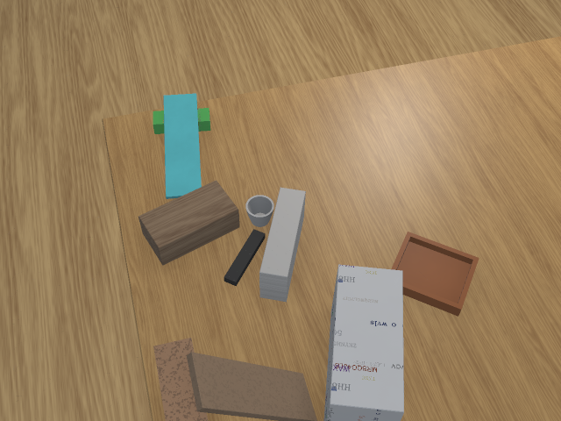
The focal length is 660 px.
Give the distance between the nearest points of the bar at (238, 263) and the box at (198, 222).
0.026 m

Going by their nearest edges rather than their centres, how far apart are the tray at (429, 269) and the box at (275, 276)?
0.144 m

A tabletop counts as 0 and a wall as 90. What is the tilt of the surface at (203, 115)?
0°

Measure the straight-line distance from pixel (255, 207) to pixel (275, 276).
0.178 m

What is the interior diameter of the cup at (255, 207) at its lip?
0.040 m

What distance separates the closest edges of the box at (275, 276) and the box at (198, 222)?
0.059 m

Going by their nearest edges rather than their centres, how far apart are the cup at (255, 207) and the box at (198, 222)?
0.014 m

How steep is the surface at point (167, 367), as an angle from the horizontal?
0°

